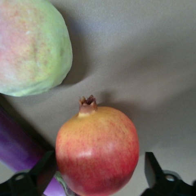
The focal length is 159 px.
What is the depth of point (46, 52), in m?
0.11
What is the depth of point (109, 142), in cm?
11.4
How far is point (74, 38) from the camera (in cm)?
15.4
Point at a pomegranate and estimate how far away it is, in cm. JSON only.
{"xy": [97, 150], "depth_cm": 11.1}
